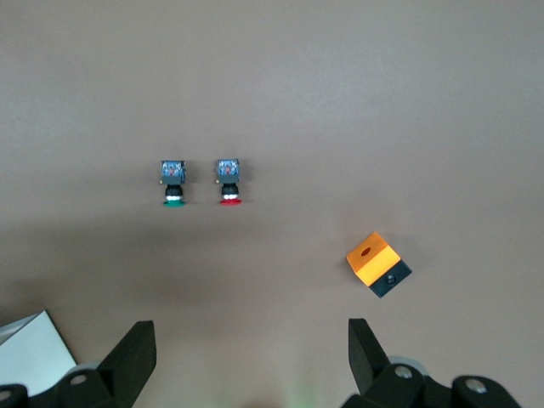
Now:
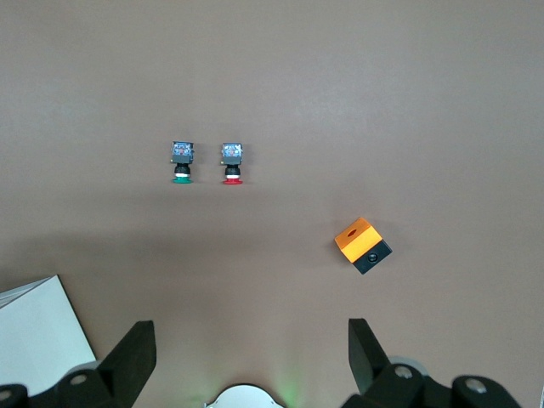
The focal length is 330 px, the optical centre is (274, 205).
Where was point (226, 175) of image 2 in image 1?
[223, 195]
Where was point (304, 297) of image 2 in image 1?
[316, 319]
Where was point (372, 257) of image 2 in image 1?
[390, 278]
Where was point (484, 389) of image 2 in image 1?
on the gripper
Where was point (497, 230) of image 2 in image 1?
[525, 238]
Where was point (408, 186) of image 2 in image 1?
[426, 195]
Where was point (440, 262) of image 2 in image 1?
[463, 275]
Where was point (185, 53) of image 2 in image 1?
[168, 59]
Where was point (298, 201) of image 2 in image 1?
[305, 218]
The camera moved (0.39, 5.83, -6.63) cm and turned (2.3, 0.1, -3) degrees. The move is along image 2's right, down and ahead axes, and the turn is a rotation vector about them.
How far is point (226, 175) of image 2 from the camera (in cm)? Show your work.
In image 1: (223, 195)
Lens distortion: small
Corrected for the turn = (223, 195) rotated by (-2.3, -0.1, 3) degrees = (223, 206)
Parallax in y = 206 - 175 = 31 px
Pixels from centre = 206 - 205 = 1 px
Depth = (focal length * move down - pixels from centre * move ahead) / parallax = (330 * 5.83 - 1 * (-6.63)) / 31 = (1923.9 - (-6.63)) / 31 = 1930.53 / 31 = 62.3 cm
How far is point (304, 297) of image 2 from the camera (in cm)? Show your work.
In image 1: (316, 319)
Lens distortion: small
Corrected for the turn = (316, 319) rotated by (-2.3, -0.1, 3) degrees = (310, 336)
Parallax in y = 336 - 297 = 39 px
Pixels from centre = 336 - 205 = 131 px
Depth = (focal length * move down - pixels from centre * move ahead) / parallax = (330 * 5.83 - 131 * (-6.63)) / 39 = (1923.9 - (-868.53)) / 39 = 2792.43 / 39 = 71.6 cm
